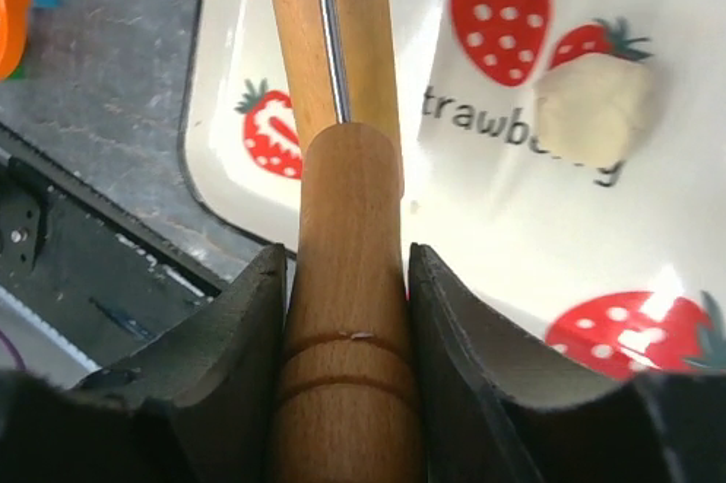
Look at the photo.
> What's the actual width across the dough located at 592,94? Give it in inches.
roughly 1.7 inches
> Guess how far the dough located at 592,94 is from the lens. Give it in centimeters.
roughly 24.5 centimeters
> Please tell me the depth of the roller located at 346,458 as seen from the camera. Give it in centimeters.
roughly 10.0 centimeters
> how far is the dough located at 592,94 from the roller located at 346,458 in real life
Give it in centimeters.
roughly 19.0 centimeters
